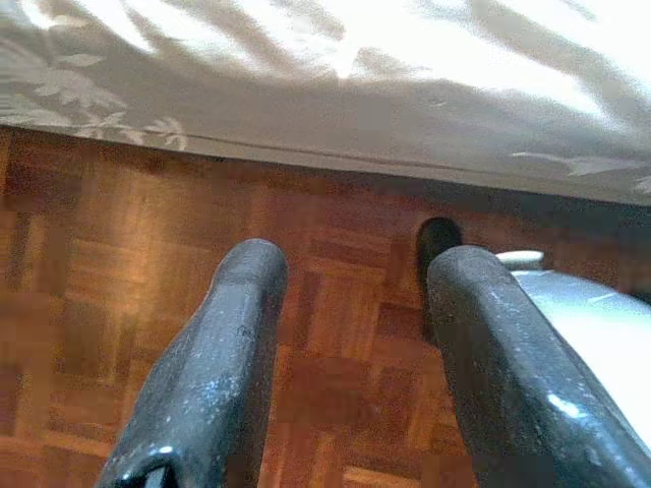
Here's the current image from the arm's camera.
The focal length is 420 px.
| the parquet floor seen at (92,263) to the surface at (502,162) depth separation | 38.6 centimeters |
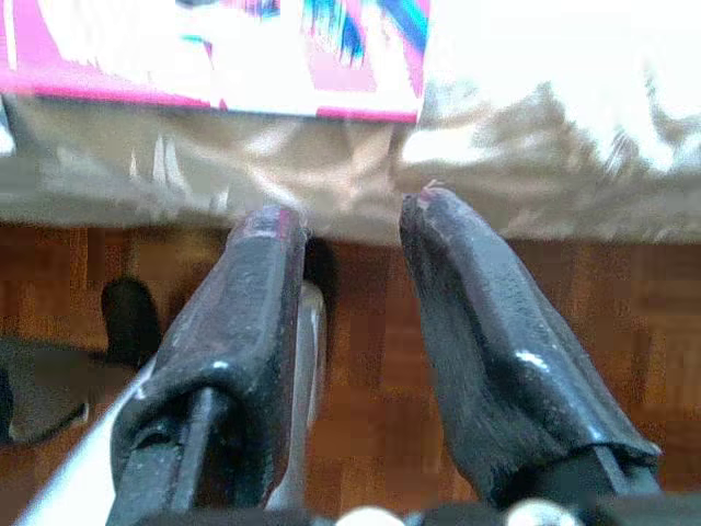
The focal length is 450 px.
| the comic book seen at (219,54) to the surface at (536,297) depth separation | 15.2 centimeters |
